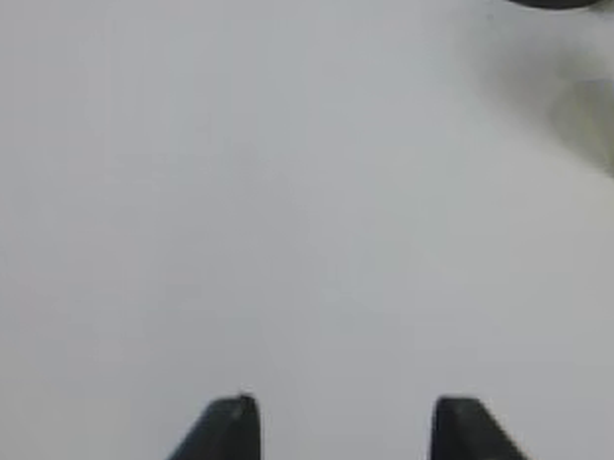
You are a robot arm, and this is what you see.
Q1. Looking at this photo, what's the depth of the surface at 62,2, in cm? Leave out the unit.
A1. 59.6

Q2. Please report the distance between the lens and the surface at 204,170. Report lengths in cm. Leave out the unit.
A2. 49.7

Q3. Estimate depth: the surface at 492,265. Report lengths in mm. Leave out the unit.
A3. 454

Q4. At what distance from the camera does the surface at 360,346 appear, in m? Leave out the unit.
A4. 0.424

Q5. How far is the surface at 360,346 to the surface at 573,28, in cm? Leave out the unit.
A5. 26.4

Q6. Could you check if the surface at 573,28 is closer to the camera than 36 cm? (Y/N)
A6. N.

